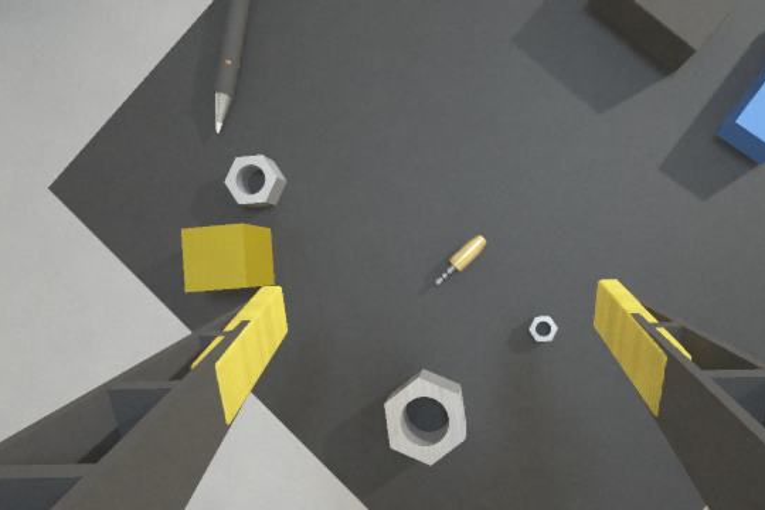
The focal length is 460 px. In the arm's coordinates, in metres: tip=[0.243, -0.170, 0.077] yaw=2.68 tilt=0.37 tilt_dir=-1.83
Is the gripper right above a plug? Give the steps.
Plug: pixel (463, 257)
Where the gripper would land: (456, 288)
Gap right in the picture ≈ 0.005 m
Gap up in the picture ≈ 0.017 m
Picture right, in the arm's axes = (cos(yaw), sin(yaw)) = (cos(2.68), sin(2.68)) = (-0.895, 0.445)
Picture up, in the arm's axes = (-sin(yaw), cos(yaw)) = (-0.445, -0.895)
Move = gap right * picture right + gap up * picture up = 0.005 * (-0.895, 0.445) + 0.017 * (-0.445, -0.895) = (-0.012, -0.013) m
Target = tip + move = (0.243, -0.170) + (-0.012, -0.013) = (0.231, -0.183) m
Distance to move = sqrt((-0.012)^2 + (-0.013)^2) = 0.018 m
Lined up (within 0.02 m)? 0.018 < 0.02, so yes
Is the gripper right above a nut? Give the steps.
Nut: pixel (546, 336)
Where the gripper would land: (456, 288)
Gap right in the picture ≈ 0.047 m
Gap up in the picture ≈ -0.026 m
Picture right, in the arm's axes = (cos(yaw), sin(yaw)) = (cos(2.68), sin(2.68)) = (-0.895, 0.445)
Picture up, in the arm's axes = (-sin(yaw), cos(yaw)) = (-0.445, -0.895)
Move = gap right * picture right + gap up * picture up = 0.047 * (-0.895, 0.445) + (-0.026) * (-0.445, -0.895) = (-0.030, 0.044) m
Target = tip + move = (0.243, -0.170) + (-0.030, 0.044) = (0.213, -0.126) m
Distance to move = sqrt((-0.030)^2 + 0.044^2) = 0.053 m
Lined up (within 0.02 m)? 0.053 >= 0.02, so no
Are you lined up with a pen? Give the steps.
Pen: pixel (230, 57)
Where the gripper would land: (456, 288)
Gap right in the picture ≈ -0.122 m
Gap up in the picture ≈ 0.131 m
Picture right, in the arm's axes = (cos(yaw), sin(yaw)) = (cos(2.68), sin(2.68)) = (-0.895, 0.445)
Picture up, in the arm's axes = (-sin(yaw), cos(yaw)) = (-0.445, -0.895)
Move = gap right * picture right + gap up * picture up = -0.122 * (-0.895, 0.445) + 0.131 * (-0.445, -0.895) = (0.051, -0.172) m
Target = tip + move = (0.243, -0.170) + (0.051, -0.172) = (0.294, -0.342) m
Distance to move = sqrt(0.051^2 + (-0.172)^2) = 0.179 m
Lined up (within 0.02 m)? 0.179 >= 0.02, so no
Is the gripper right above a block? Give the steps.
Block: pixel (227, 257)
Where the gripper would land: (456, 288)
Gap right in the picture ≈ -0.112 m
Gap up in the picture ≈ 0.019 m
Picture right, in the arm's axes = (cos(yaw), sin(yaw)) = (cos(2.68), sin(2.68)) = (-0.895, 0.445)
Picture up, in the arm's axes = (-sin(yaw), cos(yaw)) = (-0.445, -0.895)
Move = gap right * picture right + gap up * picture up = -0.112 * (-0.895, 0.445) + 0.019 * (-0.445, -0.895) = (0.092, -0.067) m
Target = tip + move = (0.243, -0.170) + (0.092, -0.067) = (0.335, -0.237) m
Distance to move = sqrt(0.092^2 + (-0.067)^2) = 0.114 m
Lined up (within 0.02 m)? 0.114 >= 0.02, so no
